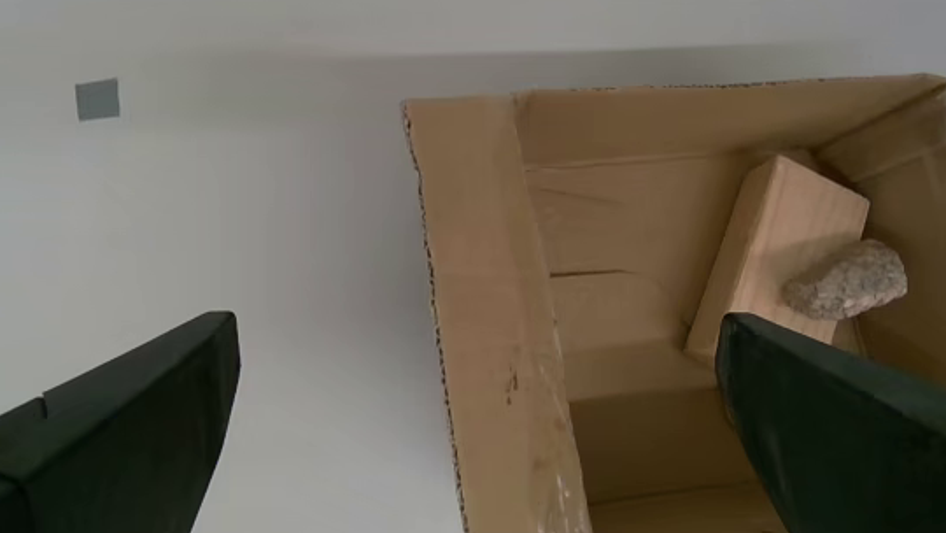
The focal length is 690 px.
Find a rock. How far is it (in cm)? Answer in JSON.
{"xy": [859, 279], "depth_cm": 34.1}
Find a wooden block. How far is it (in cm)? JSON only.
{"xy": [792, 214], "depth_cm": 38.0}
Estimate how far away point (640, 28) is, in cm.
44.1
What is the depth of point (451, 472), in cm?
37.0
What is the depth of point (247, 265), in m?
0.387
